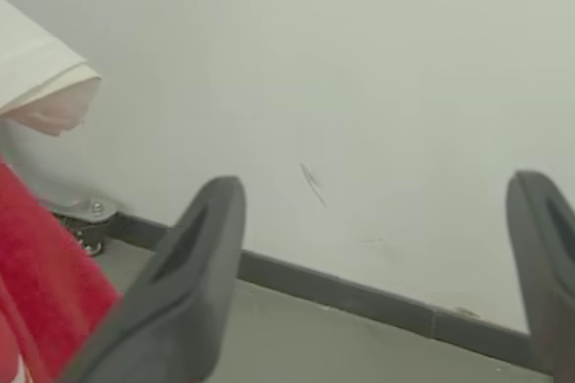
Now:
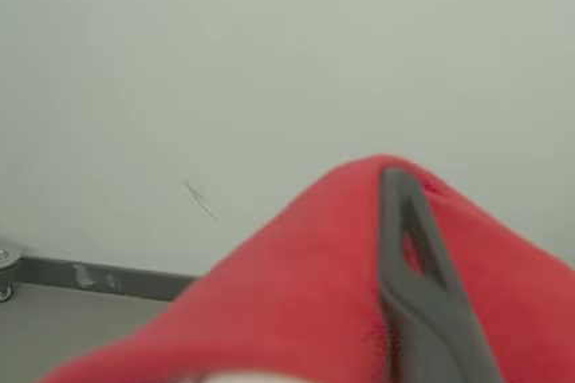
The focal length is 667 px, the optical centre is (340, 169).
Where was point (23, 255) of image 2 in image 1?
[118, 211]
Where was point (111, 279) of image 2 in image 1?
hidden
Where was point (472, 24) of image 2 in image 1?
out of view
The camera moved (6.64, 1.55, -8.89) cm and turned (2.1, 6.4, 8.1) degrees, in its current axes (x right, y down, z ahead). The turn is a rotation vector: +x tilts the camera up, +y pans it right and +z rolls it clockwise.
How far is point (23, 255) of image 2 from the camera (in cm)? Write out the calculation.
Match in image 1: (118, 211)
Lens distortion: small
With the camera's turn undone = (118, 211) rotated by (-2.1, -6.4, -8.1) degrees = (41, 276)
Disparity in y = 276 - 255 = 21 px
Pixels from centre = 276 - 169 = 107 px
Depth = (focal length * move down - pixels from centre * move ahead) / disparity = (667 * 1.55 - 107 * (-8.89)) / 21 = (1033.85 - (-951.23)) / 21 = 1985.08 / 21 = 94.5 cm
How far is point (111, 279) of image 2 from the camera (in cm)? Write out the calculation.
Match in image 1: hidden, so can't triangulate
Depth by eye ≈ 94.2 cm
